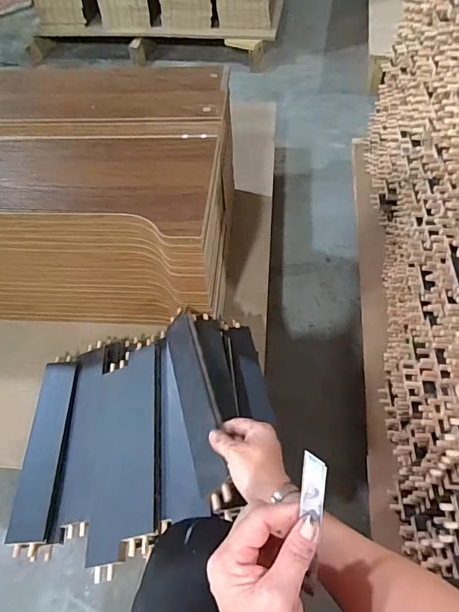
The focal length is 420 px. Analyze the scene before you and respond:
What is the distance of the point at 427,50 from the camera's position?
75.2 cm

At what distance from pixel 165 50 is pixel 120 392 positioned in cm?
186.5

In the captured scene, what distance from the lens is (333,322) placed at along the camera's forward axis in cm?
100.3

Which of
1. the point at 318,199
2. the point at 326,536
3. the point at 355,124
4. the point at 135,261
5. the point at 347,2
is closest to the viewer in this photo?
the point at 326,536

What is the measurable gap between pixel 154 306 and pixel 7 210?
28.8cm

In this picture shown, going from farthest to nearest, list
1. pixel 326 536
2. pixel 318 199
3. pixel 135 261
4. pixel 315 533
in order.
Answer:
pixel 318 199 → pixel 135 261 → pixel 326 536 → pixel 315 533

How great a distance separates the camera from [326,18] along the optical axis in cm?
212.7

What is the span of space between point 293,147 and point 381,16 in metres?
0.72

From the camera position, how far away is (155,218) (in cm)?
58.9

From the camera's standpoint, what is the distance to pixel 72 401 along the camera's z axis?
0.72m

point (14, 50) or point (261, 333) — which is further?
point (14, 50)

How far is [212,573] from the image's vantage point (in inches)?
11.73

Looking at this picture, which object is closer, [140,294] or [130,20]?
[140,294]

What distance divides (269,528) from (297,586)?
1.63 inches

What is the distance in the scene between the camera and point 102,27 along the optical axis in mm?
1879

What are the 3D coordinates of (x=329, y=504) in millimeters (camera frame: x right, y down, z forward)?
(180, 357, 758)

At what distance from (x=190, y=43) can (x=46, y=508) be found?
2.03 meters

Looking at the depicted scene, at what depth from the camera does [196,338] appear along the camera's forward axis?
63.1 cm

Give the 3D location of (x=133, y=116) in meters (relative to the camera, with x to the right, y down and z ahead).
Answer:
(-0.173, -0.341, 0.756)

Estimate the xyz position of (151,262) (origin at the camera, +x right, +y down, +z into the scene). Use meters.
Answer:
(-0.129, -0.072, 0.699)

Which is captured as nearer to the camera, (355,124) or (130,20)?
(355,124)

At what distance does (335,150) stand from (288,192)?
32.2 cm

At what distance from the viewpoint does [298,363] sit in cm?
89.4
